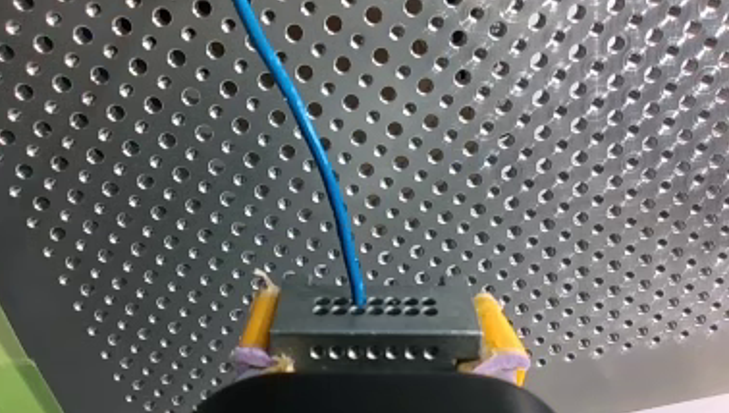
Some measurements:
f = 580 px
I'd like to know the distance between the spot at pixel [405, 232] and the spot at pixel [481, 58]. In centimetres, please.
That's roughly 10.7 cm.
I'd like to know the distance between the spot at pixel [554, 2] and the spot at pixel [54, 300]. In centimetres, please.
That's roughly 32.4 cm.
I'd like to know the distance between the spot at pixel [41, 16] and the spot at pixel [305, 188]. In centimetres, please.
That's roughly 15.0 cm.
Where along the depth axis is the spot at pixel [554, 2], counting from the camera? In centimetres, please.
Close to 28.6 cm.
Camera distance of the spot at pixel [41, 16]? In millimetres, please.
The depth is 275 mm.
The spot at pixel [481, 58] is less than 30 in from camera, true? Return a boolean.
true
